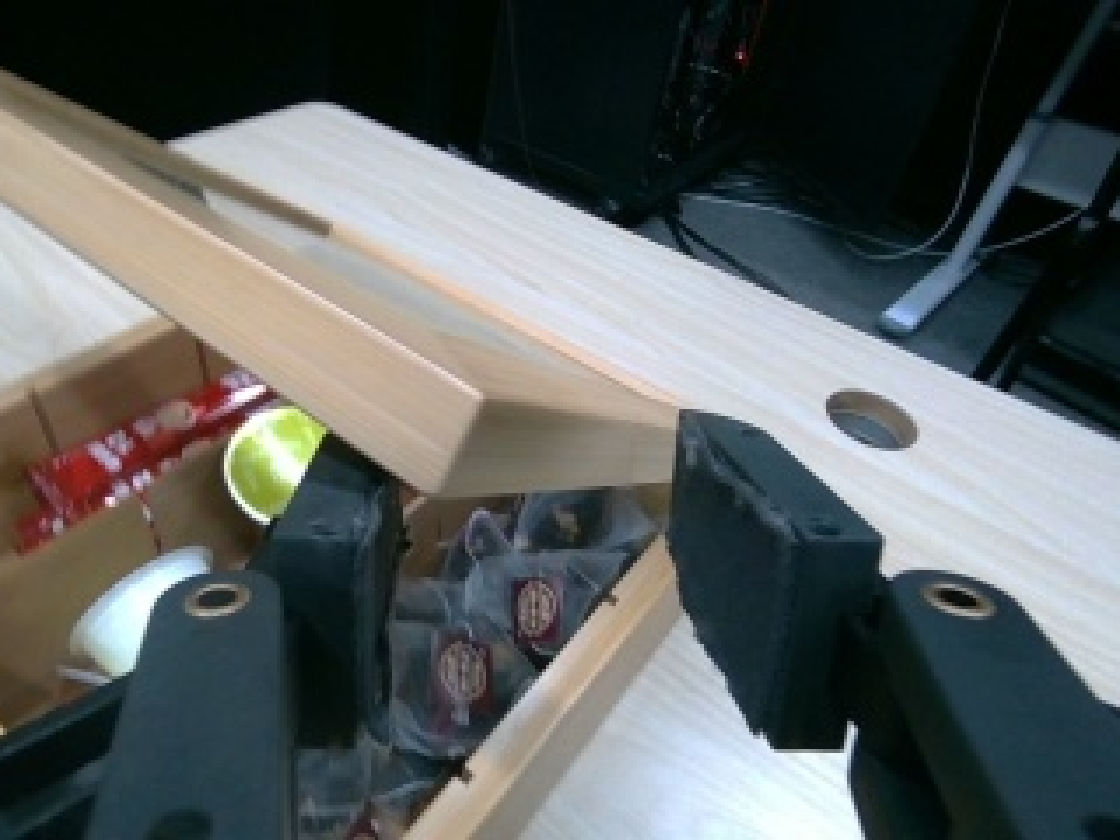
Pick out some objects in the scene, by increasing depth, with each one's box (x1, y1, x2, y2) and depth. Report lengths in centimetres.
1. clear plastic packet: [388, 581, 536, 760]; 21.4 cm
2. clear plastic packet: [364, 749, 455, 840]; 22.7 cm
3. clear plastic packet: [462, 550, 626, 662]; 23.4 cm
4. white cup: [70, 546, 214, 679]; 23.5 cm
5. lime green round container: [224, 406, 326, 525]; 26.4 cm
6. clear plastic packet: [441, 508, 511, 581]; 26.9 cm
7. clear plastic packet: [511, 486, 658, 556]; 27.2 cm
8. red snack packet: [18, 371, 276, 553]; 27.4 cm

